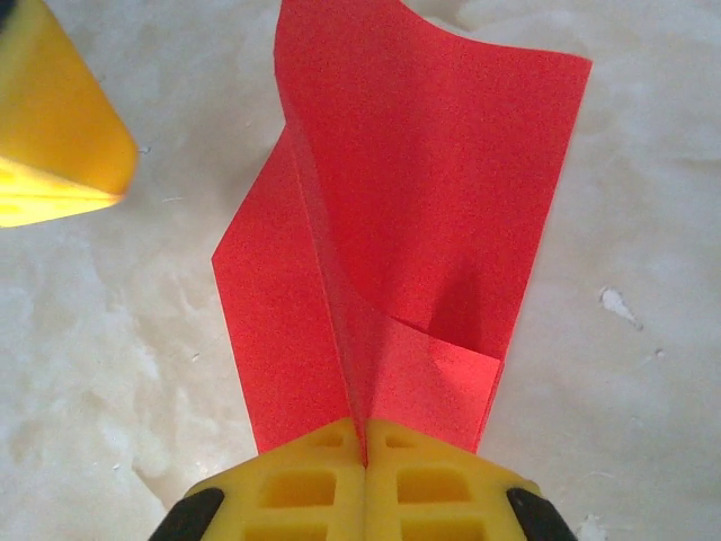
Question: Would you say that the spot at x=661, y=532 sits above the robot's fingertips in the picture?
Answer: no

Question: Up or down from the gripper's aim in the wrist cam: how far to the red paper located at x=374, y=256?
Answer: up 2.0 cm

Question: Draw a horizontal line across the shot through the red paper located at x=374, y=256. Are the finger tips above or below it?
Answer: below

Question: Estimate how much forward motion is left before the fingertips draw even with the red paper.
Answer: 5.4 cm

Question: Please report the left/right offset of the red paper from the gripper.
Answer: right 0.4 cm

